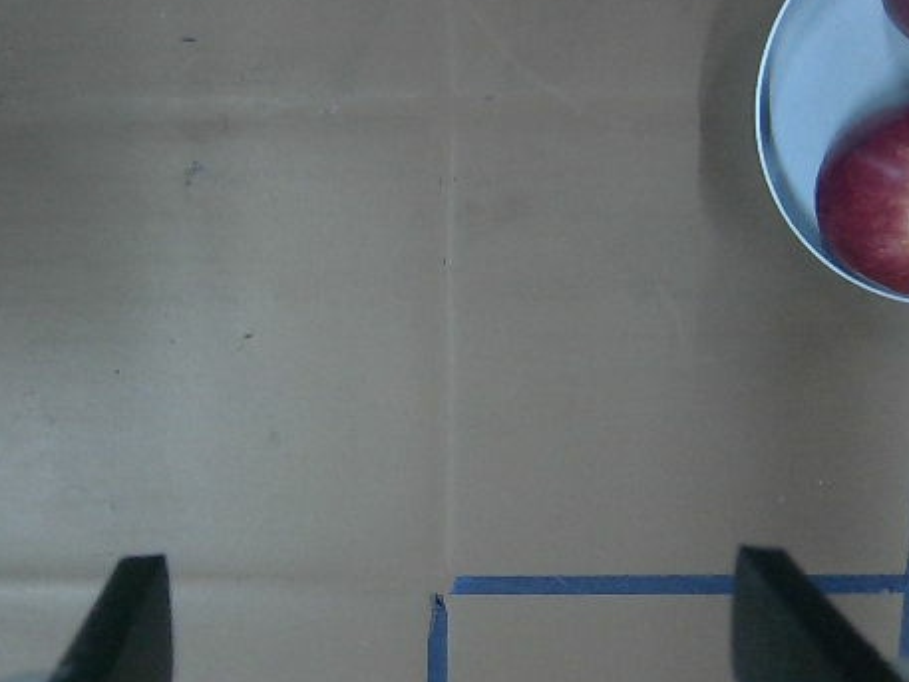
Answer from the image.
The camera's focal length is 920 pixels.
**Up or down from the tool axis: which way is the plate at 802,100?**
Up.

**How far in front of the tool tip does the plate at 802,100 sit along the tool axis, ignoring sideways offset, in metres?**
Approximately 0.270 m.

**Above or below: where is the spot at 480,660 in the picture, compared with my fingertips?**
Below.

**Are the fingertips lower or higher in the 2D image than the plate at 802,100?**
Lower.

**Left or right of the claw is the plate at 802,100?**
Right.

